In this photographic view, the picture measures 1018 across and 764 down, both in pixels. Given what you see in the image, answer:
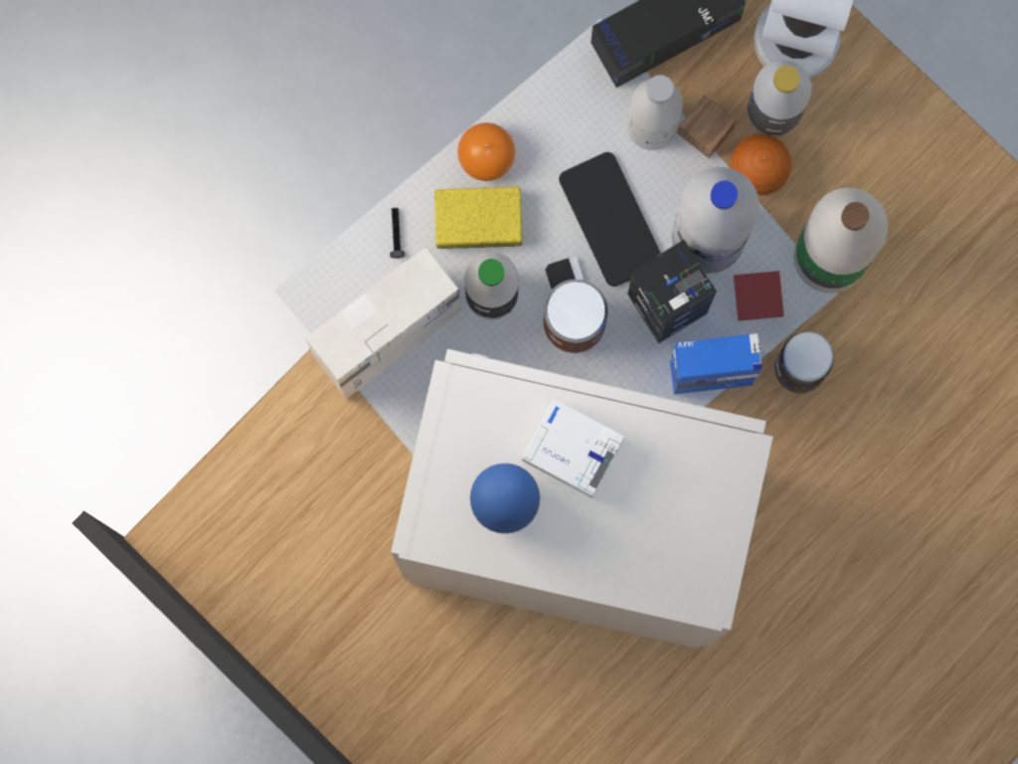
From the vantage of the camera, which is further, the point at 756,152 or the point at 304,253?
the point at 304,253

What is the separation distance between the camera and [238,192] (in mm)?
5070

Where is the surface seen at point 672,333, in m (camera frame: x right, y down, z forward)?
(0.193, -0.057, 4.196)

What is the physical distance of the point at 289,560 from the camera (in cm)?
418.7

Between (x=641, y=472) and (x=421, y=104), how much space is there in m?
1.47

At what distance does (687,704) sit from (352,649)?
39.9 cm

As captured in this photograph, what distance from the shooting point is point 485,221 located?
419.6 centimetres

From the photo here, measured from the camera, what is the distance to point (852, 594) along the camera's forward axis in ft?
13.72

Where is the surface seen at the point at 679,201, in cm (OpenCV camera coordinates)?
(20.3, -21.5, 423.5)

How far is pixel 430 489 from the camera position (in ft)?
12.20

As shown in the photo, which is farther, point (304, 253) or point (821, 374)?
point (304, 253)

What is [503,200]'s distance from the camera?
419.9cm

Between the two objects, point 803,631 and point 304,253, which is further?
point 304,253

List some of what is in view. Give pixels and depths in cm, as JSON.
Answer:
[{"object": "box", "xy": [573, 448], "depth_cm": 369.5}]

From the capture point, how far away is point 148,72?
5.09 m

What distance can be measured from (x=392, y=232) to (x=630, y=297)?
0.29 meters

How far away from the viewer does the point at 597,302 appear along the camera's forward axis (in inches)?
161.82

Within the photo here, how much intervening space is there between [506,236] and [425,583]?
424mm
